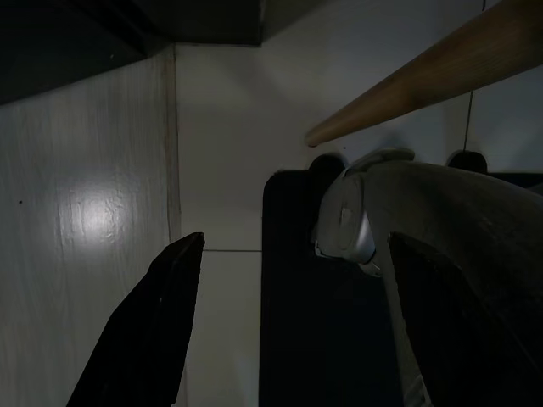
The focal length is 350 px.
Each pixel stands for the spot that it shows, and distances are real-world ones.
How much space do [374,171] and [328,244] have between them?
0.141 meters

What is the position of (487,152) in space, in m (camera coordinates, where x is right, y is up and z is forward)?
(0.327, 0.077, 0.528)

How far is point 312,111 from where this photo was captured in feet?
1.685

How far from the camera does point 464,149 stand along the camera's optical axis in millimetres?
527

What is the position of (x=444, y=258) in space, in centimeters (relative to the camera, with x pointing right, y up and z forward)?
(4.3, -1.4, 8.8)

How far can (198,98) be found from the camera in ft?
1.677

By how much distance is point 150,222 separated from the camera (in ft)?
1.770

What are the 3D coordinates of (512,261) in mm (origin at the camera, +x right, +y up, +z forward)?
(73, -18, 106)

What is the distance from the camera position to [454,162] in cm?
52.4

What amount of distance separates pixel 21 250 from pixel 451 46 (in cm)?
62.3

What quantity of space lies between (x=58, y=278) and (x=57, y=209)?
0.111 m

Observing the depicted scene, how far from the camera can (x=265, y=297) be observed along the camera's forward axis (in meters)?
0.568

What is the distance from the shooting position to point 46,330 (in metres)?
0.551

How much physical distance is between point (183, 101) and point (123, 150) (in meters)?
0.118

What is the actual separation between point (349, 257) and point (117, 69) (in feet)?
1.418

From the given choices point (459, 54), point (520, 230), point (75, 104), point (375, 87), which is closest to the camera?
point (520, 230)

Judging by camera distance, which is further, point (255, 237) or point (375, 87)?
point (255, 237)

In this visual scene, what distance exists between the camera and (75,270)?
542 mm

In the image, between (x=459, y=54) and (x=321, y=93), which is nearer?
(x=459, y=54)

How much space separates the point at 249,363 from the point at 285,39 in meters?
0.522

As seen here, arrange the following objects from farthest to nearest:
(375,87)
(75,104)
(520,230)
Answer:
(75,104)
(375,87)
(520,230)

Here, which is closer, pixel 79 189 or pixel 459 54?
pixel 459 54

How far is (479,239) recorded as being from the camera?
0.119 metres
